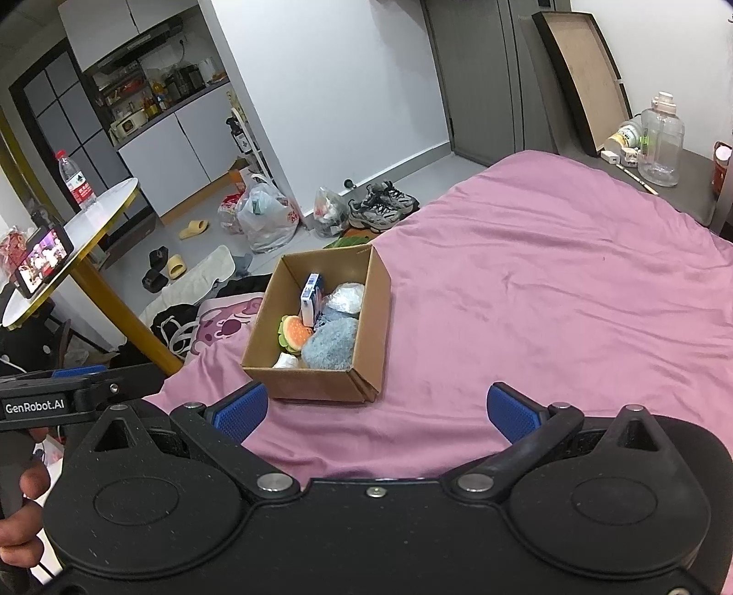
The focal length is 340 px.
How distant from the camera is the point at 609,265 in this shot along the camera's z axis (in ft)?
1.40

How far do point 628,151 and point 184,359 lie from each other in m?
1.49

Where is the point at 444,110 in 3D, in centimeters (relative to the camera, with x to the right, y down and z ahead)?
(35.0, -98.6, 154.0)

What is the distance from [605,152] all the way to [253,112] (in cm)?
123.1

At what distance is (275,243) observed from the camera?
147.2cm

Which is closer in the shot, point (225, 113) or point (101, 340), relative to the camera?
point (101, 340)

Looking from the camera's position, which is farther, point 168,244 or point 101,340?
point 168,244

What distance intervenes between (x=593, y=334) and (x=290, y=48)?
1.35 meters

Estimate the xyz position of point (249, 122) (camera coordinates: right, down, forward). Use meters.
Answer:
(-0.549, -0.778, 1.266)

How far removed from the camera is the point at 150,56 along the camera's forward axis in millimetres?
1688

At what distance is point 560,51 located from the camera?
0.56 metres

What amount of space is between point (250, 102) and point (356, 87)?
45.7 centimetres

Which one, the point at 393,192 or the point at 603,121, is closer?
the point at 603,121

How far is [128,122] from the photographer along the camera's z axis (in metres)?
1.61

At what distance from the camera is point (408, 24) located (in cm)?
116.8

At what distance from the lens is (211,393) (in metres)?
0.48

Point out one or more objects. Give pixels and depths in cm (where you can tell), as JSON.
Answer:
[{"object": "pink bed sheet", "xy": [549, 283], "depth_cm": 44.3}, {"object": "clear jug", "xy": [660, 142]}, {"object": "open cardboard box", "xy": [315, 386], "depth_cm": 38.9}, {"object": "burger toy", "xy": [296, 332], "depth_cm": 47.1}, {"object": "blue-and-white carton", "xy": [311, 295], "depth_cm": 47.4}, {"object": "clear plastic bag", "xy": [345, 297]}]

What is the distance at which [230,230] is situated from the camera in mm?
1663
